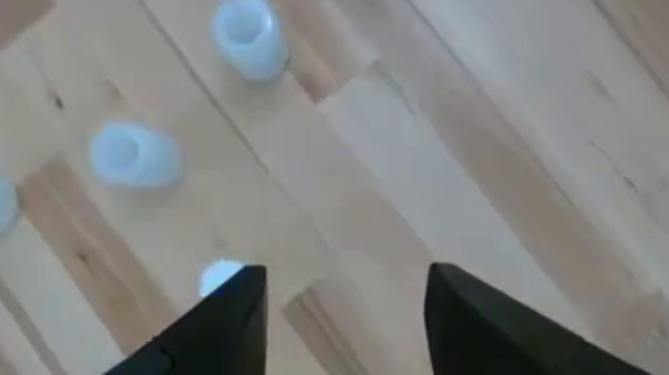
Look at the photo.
Which is nearer to the camera, would you say: the point at <79, 206> or the point at <451, 310>? The point at <451, 310>
Estimate how far from the lens the point at <443, 127> is. Approximately 13.8 inches
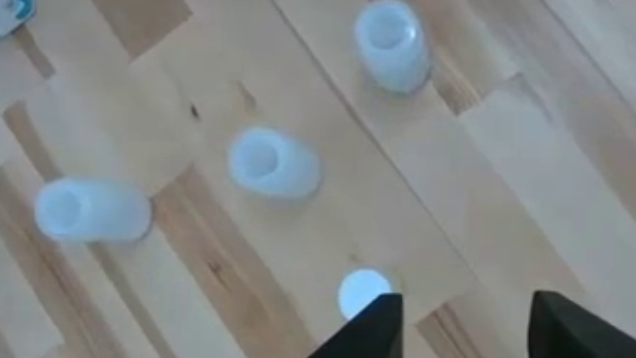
Which is nearer to the camera, would you say: the point at <550, 27> or the point at <54, 10>? The point at <550, 27>
Estimate how far from the lens the point at <29, 324> is. Approximately 15.7 inches
